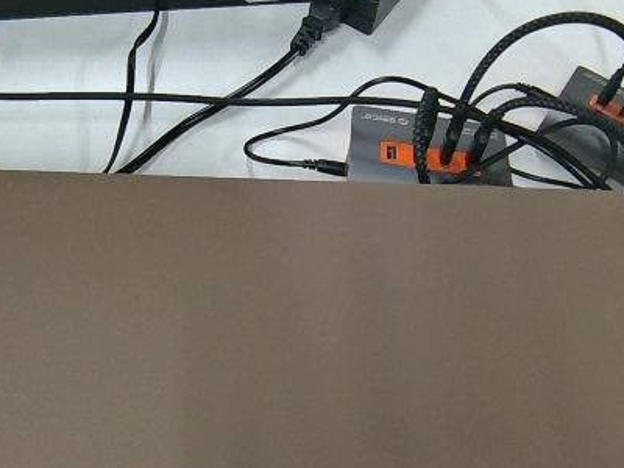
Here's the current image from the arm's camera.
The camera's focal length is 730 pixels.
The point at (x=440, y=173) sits 42 cm from the camera.
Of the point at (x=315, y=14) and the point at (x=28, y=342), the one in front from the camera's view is the point at (x=28, y=342).
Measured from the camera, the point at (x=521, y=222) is 36 cm away.
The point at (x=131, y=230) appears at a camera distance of 33 cm.
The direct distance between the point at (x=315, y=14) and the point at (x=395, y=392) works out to 28 cm.
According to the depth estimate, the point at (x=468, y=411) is 31 cm from the camera.
